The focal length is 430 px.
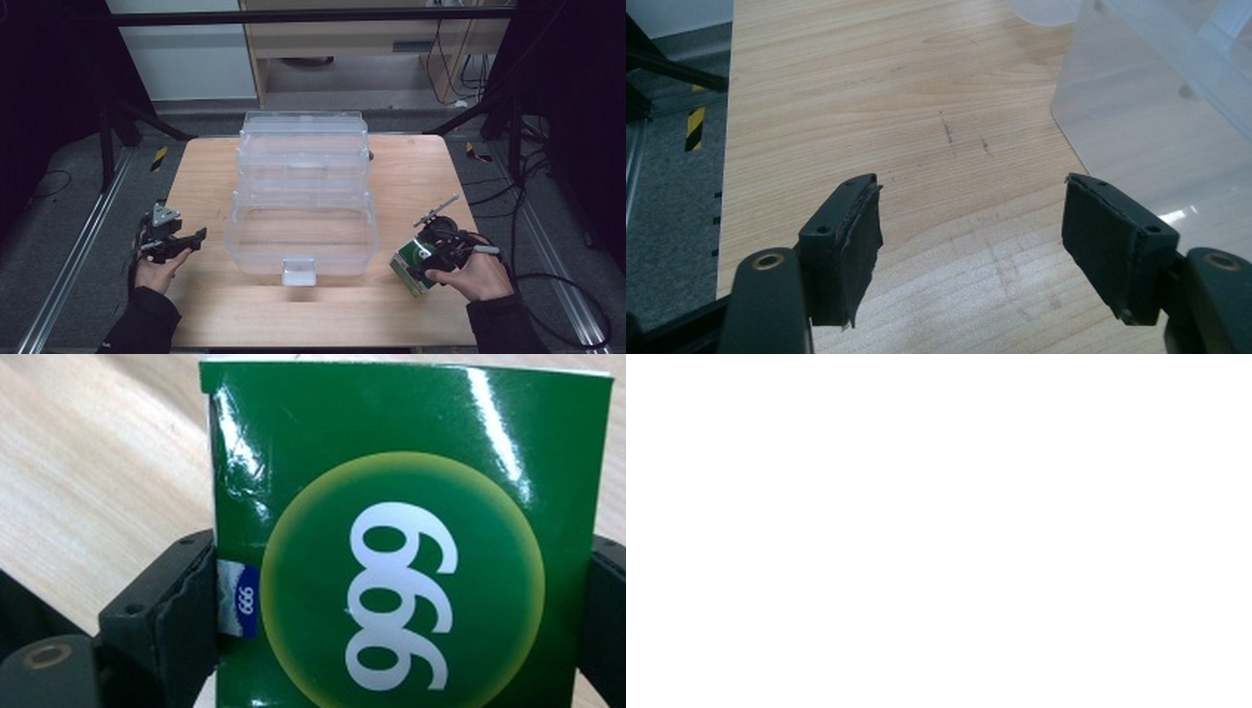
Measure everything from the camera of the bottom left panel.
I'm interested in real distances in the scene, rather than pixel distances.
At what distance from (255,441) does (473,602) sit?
0.050m

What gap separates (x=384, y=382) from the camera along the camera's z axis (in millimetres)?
74

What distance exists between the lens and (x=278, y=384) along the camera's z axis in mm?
76

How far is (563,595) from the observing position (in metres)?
0.077

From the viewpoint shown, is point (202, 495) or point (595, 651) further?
point (202, 495)

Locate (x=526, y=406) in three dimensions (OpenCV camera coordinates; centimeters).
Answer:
(3.7, -2.2, 7.2)

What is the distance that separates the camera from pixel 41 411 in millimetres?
229

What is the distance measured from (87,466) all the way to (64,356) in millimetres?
57

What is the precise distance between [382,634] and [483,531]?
1.06 inches

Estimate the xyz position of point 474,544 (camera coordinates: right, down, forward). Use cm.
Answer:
(3.0, 0.3, 7.7)

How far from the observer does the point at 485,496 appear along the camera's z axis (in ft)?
0.247

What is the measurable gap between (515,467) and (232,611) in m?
0.060

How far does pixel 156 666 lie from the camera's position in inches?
2.64

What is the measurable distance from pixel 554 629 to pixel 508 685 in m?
0.014

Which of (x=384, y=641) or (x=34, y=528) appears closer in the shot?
(x=384, y=641)

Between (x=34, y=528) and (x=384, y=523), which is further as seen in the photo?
(x=34, y=528)

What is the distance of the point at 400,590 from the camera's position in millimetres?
80

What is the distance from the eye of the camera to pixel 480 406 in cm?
7.3

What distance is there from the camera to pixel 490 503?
0.247 ft

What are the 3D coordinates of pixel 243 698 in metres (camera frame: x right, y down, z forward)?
(-0.014, 0.034, 0.088)
